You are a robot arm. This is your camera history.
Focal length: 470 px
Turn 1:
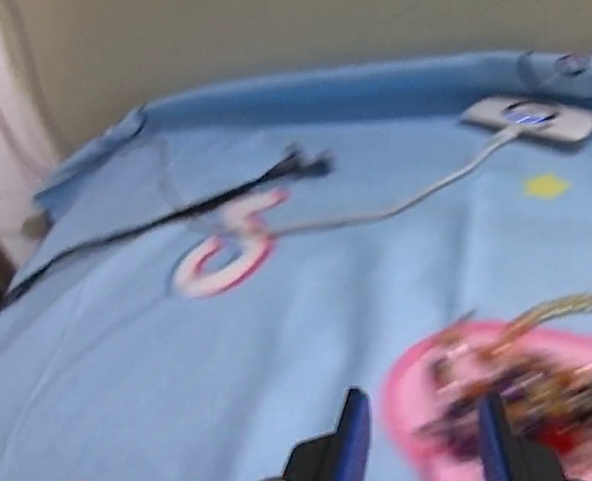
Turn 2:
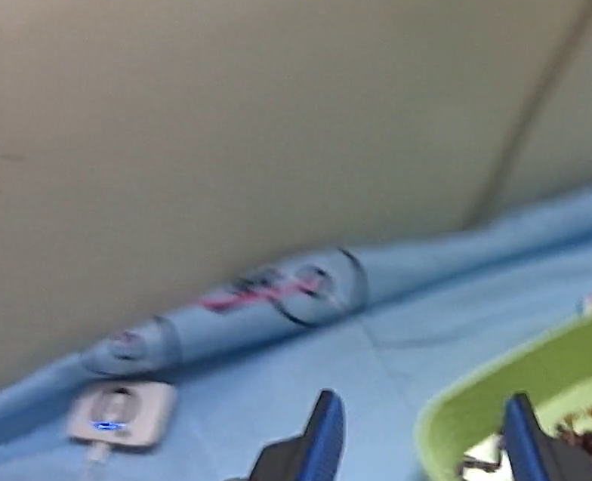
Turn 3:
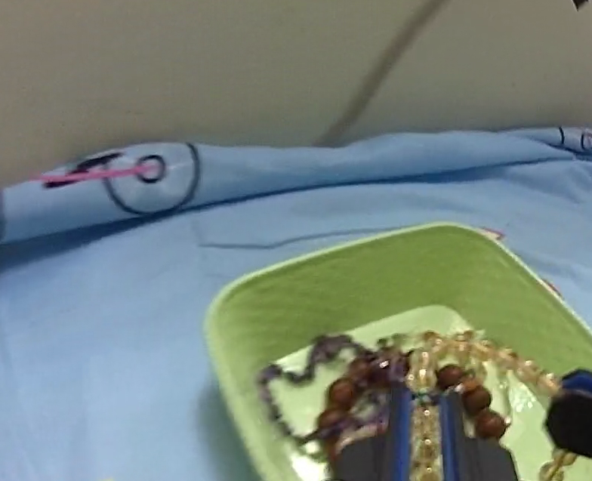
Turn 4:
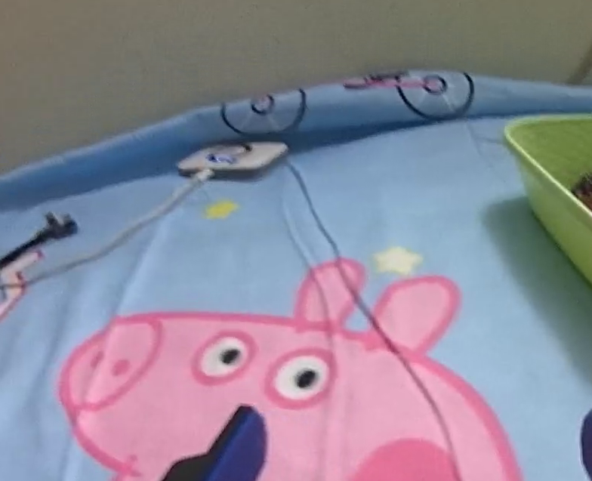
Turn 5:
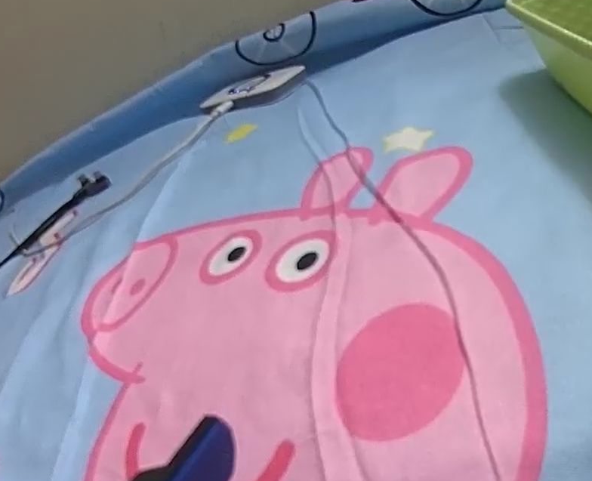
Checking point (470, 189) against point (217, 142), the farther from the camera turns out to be point (217, 142).
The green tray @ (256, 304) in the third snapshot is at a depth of 22.7 centimeters.
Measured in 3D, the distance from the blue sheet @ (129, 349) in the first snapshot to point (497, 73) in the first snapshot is 32.2 centimeters.
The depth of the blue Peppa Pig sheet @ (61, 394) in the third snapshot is 22.6 centimeters.
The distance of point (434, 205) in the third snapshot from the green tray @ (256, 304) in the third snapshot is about 18.5 centimeters.
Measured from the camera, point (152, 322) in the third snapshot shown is 26.5 centimeters away.
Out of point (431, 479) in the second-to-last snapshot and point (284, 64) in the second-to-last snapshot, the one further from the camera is point (284, 64) in the second-to-last snapshot.
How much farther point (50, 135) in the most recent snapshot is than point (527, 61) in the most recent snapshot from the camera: 23.3 centimeters.
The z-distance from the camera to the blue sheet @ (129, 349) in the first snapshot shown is 25.9 centimeters.
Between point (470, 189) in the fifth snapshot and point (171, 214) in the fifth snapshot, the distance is 18.3 centimeters.
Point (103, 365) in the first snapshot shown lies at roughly 25.6 centimeters from the camera.
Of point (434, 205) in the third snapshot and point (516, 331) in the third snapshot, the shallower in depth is point (516, 331) in the third snapshot.
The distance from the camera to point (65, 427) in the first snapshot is 23.1 centimeters.
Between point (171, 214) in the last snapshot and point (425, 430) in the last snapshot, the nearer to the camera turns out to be point (425, 430) in the last snapshot.
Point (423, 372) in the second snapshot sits 30.3 centimeters from the camera.
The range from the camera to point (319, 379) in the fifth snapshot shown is 14.6 centimeters.
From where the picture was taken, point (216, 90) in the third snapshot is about 32.3 centimeters away.
